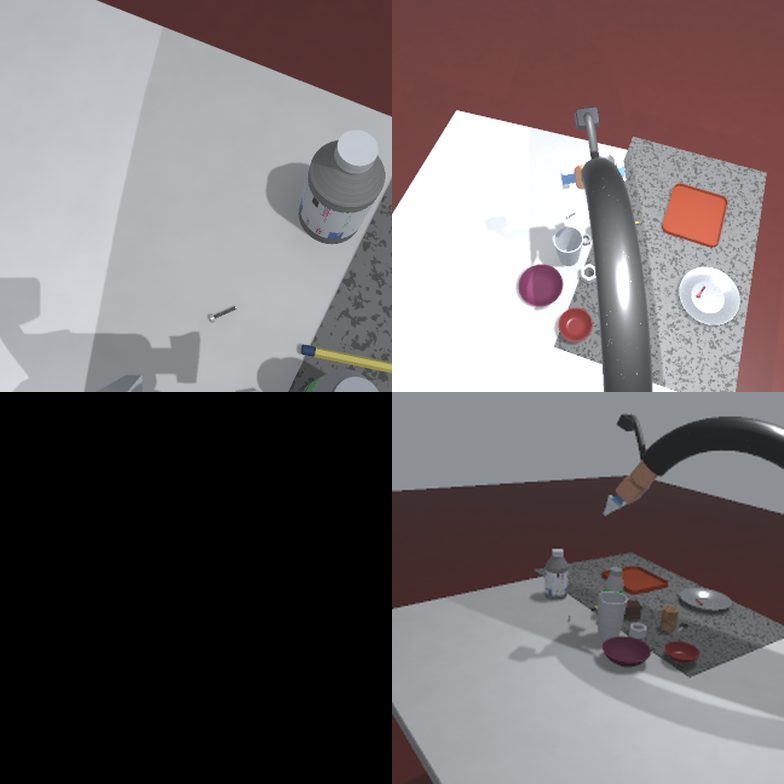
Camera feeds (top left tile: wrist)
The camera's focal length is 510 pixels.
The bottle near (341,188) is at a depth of 0.38 meters.
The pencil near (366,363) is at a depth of 0.41 meters.
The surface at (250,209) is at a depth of 0.49 meters.
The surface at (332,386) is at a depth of 0.32 meters.
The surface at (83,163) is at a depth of 0.53 meters.
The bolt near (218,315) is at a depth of 0.45 meters.
